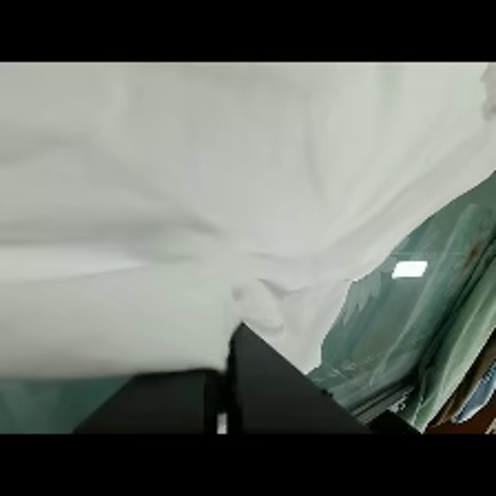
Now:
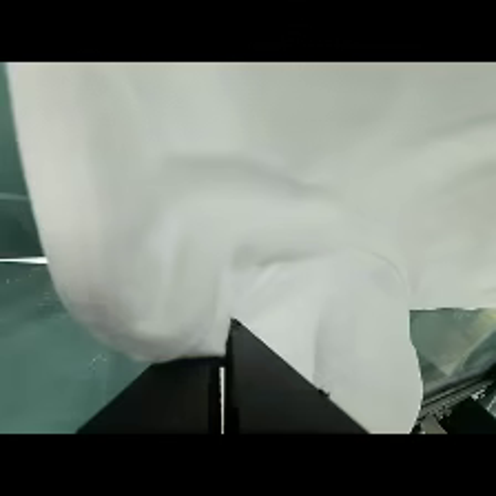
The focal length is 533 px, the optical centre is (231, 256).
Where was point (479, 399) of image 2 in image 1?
[399, 411]
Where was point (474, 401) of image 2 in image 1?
[395, 414]
